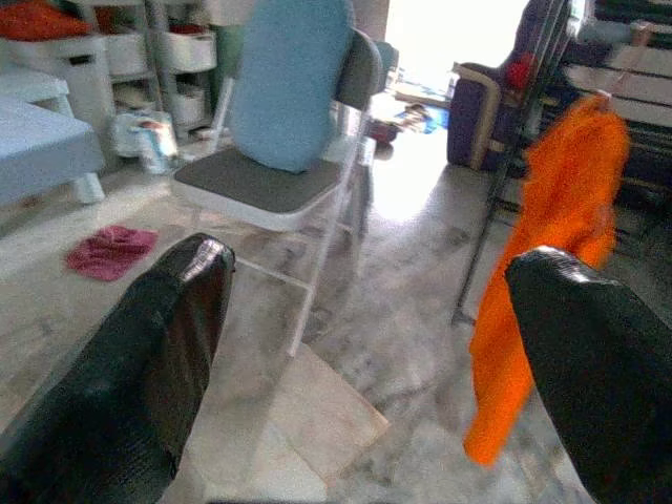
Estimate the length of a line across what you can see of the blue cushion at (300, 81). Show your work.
True size: about 24.8 cm
Edges: (240, 69), (334, 89)
Apparent size = sqrt((334 - 240)^2 + (89 - 69)^2) = 96 px
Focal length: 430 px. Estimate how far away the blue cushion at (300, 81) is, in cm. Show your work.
Depth = focal length * true size / apparent size = 430 * 24.8 / 96 = 111.1 cm
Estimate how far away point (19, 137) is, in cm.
41.1
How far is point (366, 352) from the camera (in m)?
1.16
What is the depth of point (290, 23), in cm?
101.2
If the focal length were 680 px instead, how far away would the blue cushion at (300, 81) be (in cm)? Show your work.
Depth = focal length * true size / apparent size = 680 * 24.8 / 96 = 175.7 cm
